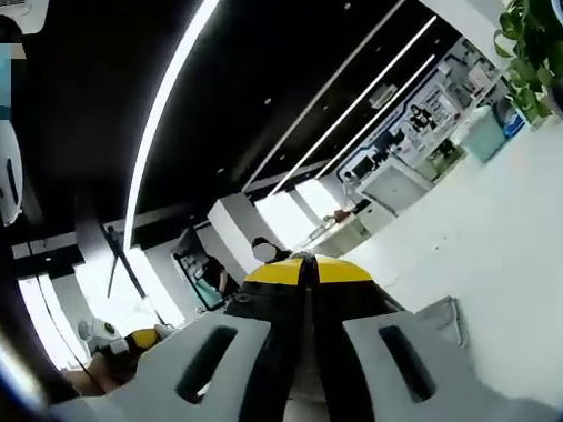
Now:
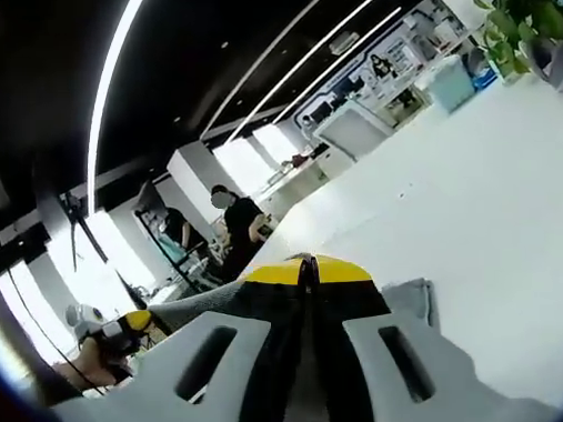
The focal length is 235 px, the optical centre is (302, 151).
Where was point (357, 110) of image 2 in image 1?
[397, 167]
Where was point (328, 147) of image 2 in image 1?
[369, 202]
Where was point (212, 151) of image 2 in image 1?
[254, 203]
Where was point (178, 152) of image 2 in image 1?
[219, 202]
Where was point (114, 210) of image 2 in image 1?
[152, 249]
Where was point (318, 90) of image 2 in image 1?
[359, 144]
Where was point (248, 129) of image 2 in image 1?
[290, 183]
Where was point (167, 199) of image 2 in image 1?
[207, 246]
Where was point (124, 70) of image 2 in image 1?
[170, 119]
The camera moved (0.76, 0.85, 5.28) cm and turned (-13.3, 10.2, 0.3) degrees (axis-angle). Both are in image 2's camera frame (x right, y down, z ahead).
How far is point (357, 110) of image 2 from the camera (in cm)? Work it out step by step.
Match in image 1: (397, 167)
Lens distortion: too large to triangulate
Depth: about 113.5 cm
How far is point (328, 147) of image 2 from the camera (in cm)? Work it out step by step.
Match in image 1: (369, 202)
Lens distortion: small
Without the rotation = (369, 202) rotated by (13.3, -10.2, -0.3) degrees = (324, 146)
Shift in x = 324 - 328 = -4 px, too small to triangulate
Depth: about 309.1 cm
